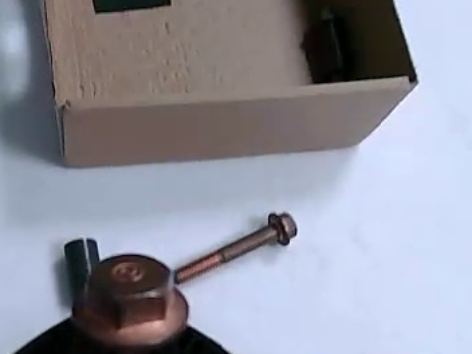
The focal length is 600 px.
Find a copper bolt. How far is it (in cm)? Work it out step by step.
Pixel: (282, 229)
Edge pixels: (195, 260), (296, 223)
Apparent size = sqrt((296 - 195)^2 + (260 - 223)^2) = 108 px
Physical size: about 6.1 cm
Depth = focal length * physical size / apparent size = 600 * 6.1 / 108 = 33.9 cm
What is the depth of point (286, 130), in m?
0.345
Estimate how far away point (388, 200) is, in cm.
37.1
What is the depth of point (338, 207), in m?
0.365
